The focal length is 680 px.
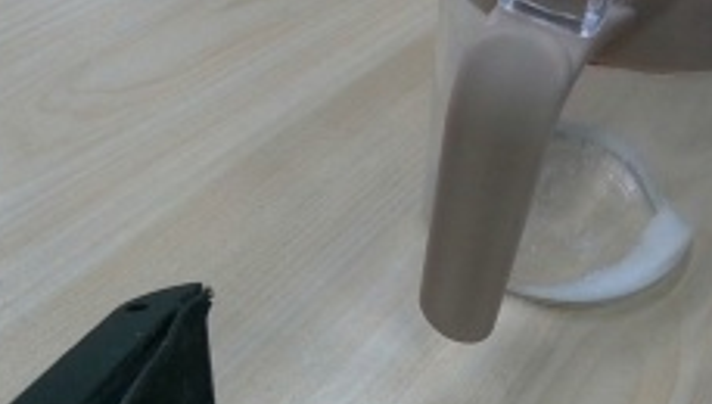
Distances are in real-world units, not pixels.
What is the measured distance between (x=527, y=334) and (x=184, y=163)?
0.388 ft

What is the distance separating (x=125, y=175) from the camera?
0.708 ft

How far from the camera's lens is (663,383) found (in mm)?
163

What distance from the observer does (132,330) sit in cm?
8.5

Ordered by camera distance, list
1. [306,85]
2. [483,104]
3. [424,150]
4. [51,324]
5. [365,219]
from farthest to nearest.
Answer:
[306,85]
[424,150]
[365,219]
[51,324]
[483,104]

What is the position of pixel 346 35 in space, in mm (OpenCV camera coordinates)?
(-3, -64, 271)

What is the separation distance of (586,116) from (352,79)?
0.12m

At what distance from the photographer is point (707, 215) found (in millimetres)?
204

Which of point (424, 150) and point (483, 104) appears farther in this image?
point (424, 150)

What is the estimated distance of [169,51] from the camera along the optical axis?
0.26 meters

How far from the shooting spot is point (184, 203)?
207mm

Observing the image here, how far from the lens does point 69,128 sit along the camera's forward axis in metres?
0.23

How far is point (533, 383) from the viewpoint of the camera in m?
0.16

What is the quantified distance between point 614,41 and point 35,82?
20.3 centimetres

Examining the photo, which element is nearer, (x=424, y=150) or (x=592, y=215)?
(x=592, y=215)

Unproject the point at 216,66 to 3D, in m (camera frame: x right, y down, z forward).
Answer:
(-0.050, -0.048, 0.256)

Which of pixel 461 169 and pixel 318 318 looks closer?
pixel 461 169

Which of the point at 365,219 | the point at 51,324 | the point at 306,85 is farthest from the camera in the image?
the point at 306,85

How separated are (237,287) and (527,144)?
0.10 meters

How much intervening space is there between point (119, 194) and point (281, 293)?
63mm

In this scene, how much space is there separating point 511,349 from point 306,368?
0.174ft

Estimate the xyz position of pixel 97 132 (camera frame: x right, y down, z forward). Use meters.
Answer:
(-0.083, -0.022, 0.230)

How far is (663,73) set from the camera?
12.2cm
